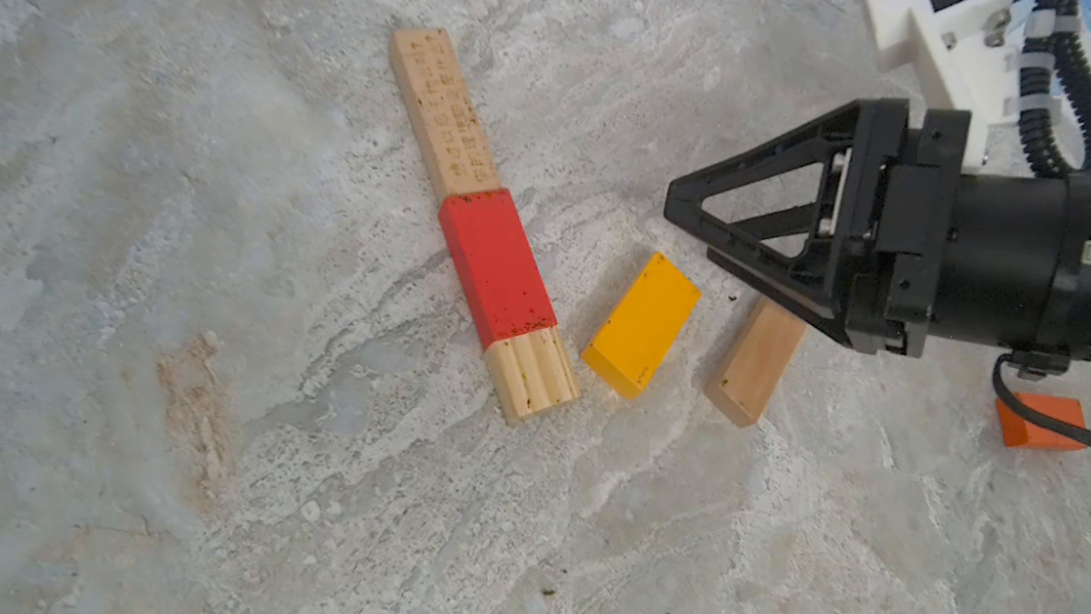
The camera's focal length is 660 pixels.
**Question:** wondering how long the red block at (489, 242) is
a) 6 cm
b) 4 cm
**Answer:** a) 6 cm

**Question:** What's the red block at (489, 242)'s width?
a) 11 cm
b) 6 cm
c) 3 cm
**Answer:** c) 3 cm

**Question:** depth from camera for the red block at (489, 242)
a) 47 cm
b) 26 cm
c) 85 cm
**Answer:** b) 26 cm

